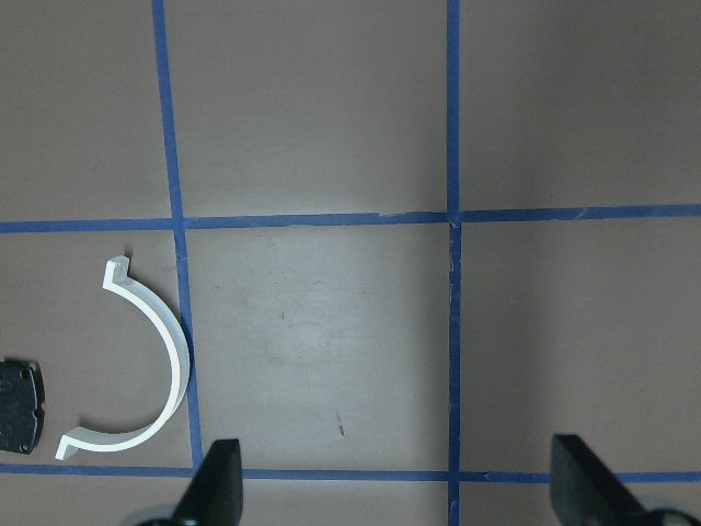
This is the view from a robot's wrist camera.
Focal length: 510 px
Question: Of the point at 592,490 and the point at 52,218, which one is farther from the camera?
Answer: The point at 52,218 is the more distant one.

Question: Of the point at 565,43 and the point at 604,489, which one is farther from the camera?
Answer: The point at 565,43 is the more distant one.

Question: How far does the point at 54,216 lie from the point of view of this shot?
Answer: The camera is 45.3 cm from the point at 54,216.

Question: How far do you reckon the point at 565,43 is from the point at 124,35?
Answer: I'd say 35.8 cm.

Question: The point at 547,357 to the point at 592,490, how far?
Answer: It's about 34.5 cm.

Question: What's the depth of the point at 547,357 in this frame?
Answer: 44.4 cm from the camera.

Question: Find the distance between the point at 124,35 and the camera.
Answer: The camera is 42.1 cm from the point at 124,35.

